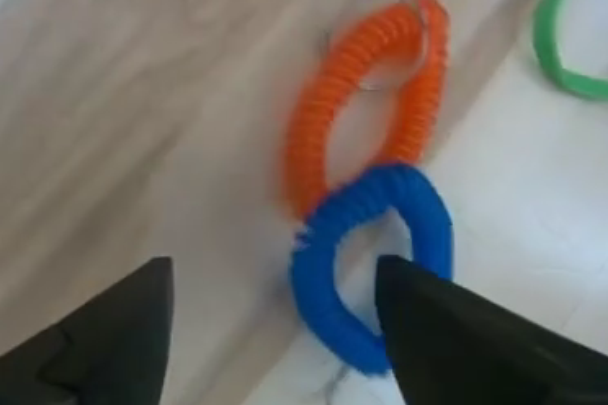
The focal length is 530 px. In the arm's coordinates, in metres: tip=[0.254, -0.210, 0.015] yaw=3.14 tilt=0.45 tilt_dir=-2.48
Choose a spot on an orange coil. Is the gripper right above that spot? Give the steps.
Orange coil: at (383, 40)
Where the gripper would land: (236, 253)
Gap right in the picture: about 0.038 m
Gap up in the picture: about 0.054 m
Picture right, in the arm's axes = (cos(yaw), sin(yaw)) = (cos(3.14), sin(3.14)) = (-1.000, 0.002)
Picture up, in the arm's axes = (-sin(yaw), cos(yaw)) = (-0.002, -1.000)
Move = gap right * picture right + gap up * picture up = 0.038 * (-1.000, 0.002) + 0.054 * (-0.002, -1.000) = (-0.038, -0.054) m
Target = tip + move = (0.254, -0.210) + (-0.038, -0.054) = (0.216, -0.264) m
Distance to move = sqrt((-0.038)^2 + (-0.054)^2) = 0.066 m
Lined up (within 0.02 m)? 0.066 >= 0.02, so no
